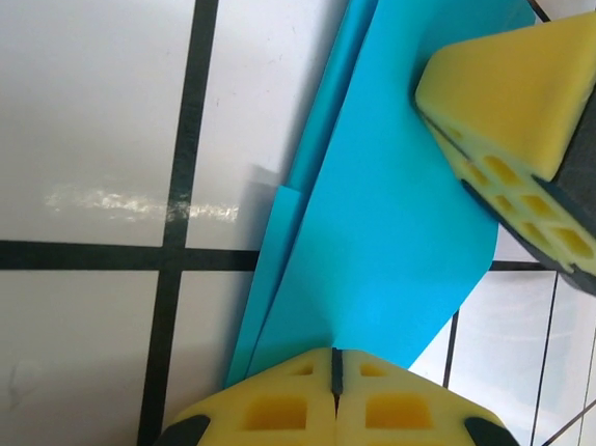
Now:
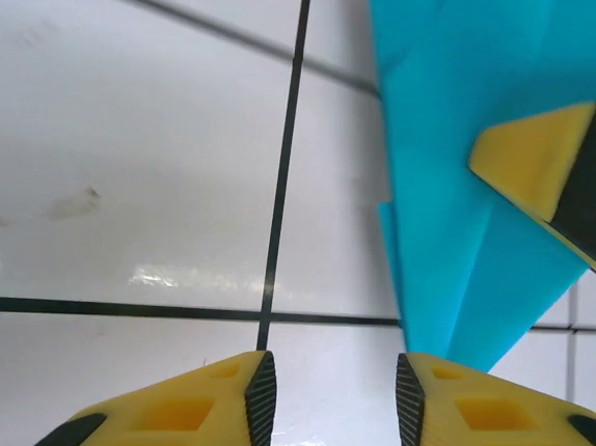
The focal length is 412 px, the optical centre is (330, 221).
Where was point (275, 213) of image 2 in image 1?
[196, 28]
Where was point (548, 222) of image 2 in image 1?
moved
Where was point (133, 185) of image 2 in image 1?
out of view
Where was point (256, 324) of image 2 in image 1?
[152, 274]
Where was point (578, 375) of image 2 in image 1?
[556, 319]
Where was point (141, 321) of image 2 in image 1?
out of view
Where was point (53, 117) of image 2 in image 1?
out of view
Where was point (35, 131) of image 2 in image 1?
out of view
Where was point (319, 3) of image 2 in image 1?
out of view
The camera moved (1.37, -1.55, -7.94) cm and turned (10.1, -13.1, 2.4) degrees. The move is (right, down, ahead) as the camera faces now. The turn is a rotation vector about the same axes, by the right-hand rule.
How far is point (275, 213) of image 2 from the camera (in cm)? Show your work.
Match in image 1: (196, 28)
Lens distortion: small
Corrected for the turn = (196, 28) rotated by (-10.1, 13.1, -2.4) degrees = (294, 120)
Disparity in y = 120 - 213 = -93 px
Pixels from centre = 120 - 221 = -101 px
Depth = (focal length * move down - pixels from centre * move ahead) / disparity = (412 * (-1.55) - (-101) * (-7.94)) / (-93) = (-638.6 - 801.94) / (-93) = -1440.54 / (-93) = 15.5 cm
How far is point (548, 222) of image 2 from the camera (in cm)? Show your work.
Match in image 1: it moved, so can't triangulate
Depth by eye: about 11.4 cm
